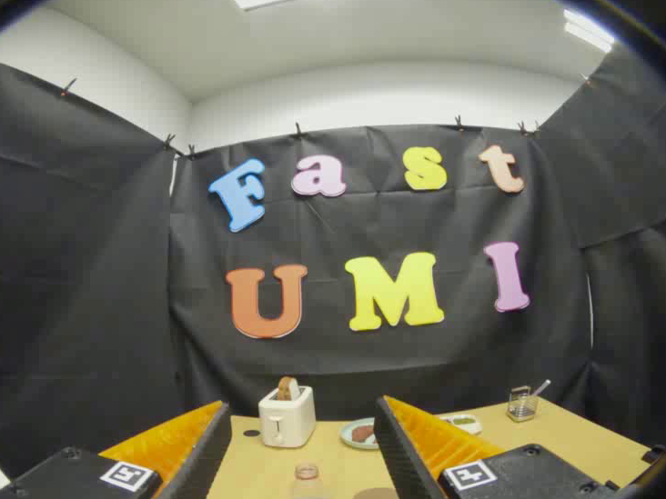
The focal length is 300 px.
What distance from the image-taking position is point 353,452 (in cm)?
57.0

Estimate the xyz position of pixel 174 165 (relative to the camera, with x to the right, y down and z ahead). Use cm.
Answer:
(-81.9, -54.3, 137.6)

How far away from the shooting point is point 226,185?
1333 millimetres

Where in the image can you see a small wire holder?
[521, 403]

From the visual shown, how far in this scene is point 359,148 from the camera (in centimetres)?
136.0

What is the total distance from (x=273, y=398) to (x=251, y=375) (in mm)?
252

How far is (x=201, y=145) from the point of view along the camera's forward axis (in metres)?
1.533

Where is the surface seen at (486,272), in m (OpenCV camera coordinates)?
(0.613, 0.083, 1.078)

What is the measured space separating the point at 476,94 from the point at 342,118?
99.8cm

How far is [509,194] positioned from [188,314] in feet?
5.029

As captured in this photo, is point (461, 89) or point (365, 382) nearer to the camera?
point (365, 382)

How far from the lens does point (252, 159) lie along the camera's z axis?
1.385 metres

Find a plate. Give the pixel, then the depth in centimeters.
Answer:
(359, 433), 70.4 centimeters

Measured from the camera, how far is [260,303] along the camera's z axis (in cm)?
108.5

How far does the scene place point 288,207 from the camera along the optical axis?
1256 millimetres

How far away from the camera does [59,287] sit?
0.657 metres

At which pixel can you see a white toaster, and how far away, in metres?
(287, 417), 0.645 metres

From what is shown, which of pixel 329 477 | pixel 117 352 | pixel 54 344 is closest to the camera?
pixel 329 477

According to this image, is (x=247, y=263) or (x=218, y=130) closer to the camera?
(x=247, y=263)

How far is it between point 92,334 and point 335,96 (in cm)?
203.8
